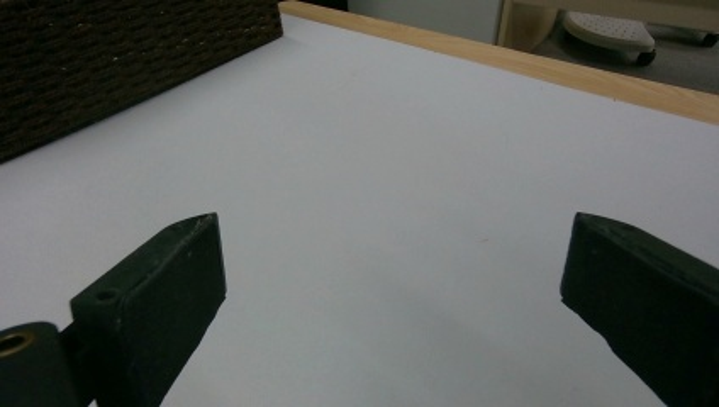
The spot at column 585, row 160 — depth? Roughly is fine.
0.29 m
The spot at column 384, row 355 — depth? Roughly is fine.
0.20 m
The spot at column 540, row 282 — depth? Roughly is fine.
0.22 m
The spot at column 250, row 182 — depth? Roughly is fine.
0.31 m
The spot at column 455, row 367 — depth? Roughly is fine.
0.19 m
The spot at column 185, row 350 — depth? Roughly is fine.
0.08 m
